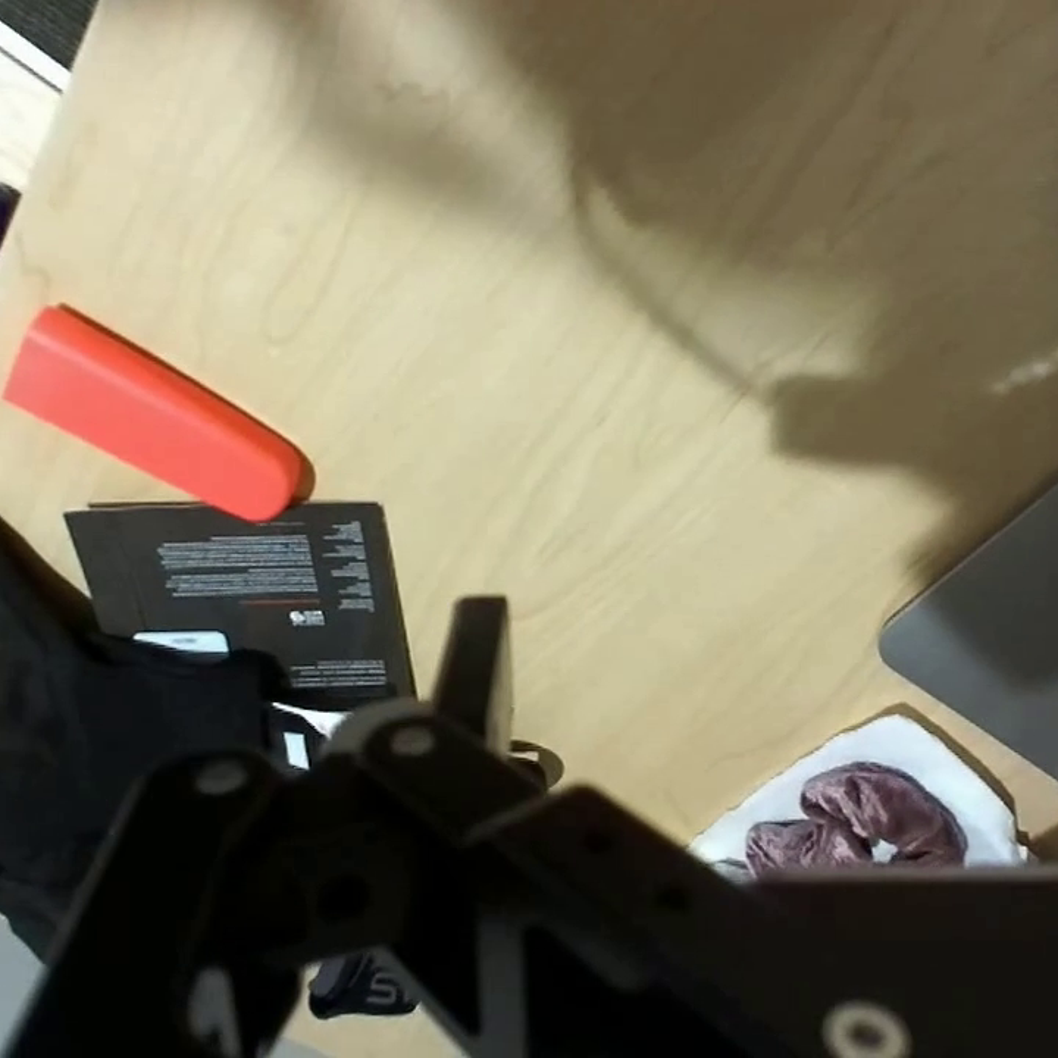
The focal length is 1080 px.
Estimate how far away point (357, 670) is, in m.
0.477
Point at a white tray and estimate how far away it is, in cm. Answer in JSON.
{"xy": [942, 760], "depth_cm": 47.7}
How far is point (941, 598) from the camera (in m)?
0.431
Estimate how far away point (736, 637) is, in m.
0.459
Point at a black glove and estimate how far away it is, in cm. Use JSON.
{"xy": [84, 720], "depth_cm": 46.1}
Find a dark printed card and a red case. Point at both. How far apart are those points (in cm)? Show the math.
Dark printed card: at (247, 572), depth ≈ 44.6 cm
Red case: at (160, 413), depth ≈ 39.4 cm
Offset across the image ≈ 6.2 cm
Depth offset = 44.6 − 39.4 = 5.2 cm
Straight-line distance = √(offset across the image² + depth offset²) = √(6.2² + 5.2²) = 8.1 cm
